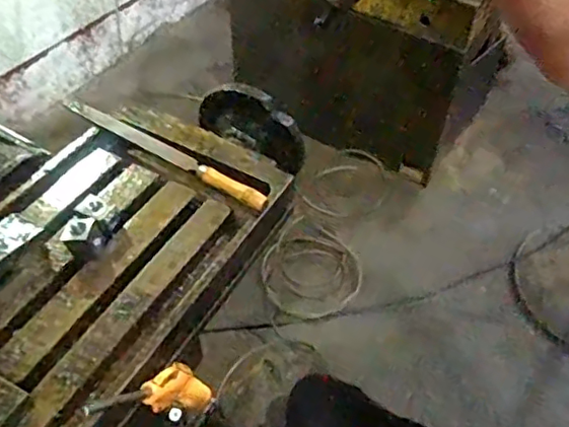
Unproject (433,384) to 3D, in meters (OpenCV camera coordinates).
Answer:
(0.393, 0.451, 1.518)

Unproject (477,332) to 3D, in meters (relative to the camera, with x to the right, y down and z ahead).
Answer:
(0.528, 0.325, 1.575)

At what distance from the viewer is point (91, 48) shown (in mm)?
2148

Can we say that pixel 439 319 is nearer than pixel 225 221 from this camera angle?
No

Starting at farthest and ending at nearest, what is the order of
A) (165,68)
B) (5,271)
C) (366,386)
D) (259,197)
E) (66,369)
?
1. (165,68)
2. (366,386)
3. (259,197)
4. (5,271)
5. (66,369)

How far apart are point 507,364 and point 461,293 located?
22.1 cm

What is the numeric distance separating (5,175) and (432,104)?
64.66 inches

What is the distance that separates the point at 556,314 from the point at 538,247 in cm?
21.4

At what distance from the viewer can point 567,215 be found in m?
1.84

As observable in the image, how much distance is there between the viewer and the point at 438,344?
1565 mm

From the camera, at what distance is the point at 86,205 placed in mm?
590

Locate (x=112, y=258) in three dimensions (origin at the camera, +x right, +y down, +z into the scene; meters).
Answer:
(-0.165, 0.043, 0.576)

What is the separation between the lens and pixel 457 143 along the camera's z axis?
81.21 inches

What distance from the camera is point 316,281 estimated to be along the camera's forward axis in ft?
5.52

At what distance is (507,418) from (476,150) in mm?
953

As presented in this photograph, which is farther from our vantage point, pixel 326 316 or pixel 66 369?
pixel 326 316

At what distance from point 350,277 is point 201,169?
1.12 m

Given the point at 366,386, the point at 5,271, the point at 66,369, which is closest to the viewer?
the point at 66,369

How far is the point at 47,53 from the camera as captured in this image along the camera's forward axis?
2.00 meters

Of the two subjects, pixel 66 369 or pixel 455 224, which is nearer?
pixel 66 369

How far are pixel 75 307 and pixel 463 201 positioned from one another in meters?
1.53

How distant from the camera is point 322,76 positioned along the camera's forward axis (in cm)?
203.9

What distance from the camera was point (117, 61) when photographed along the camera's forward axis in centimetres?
227.2
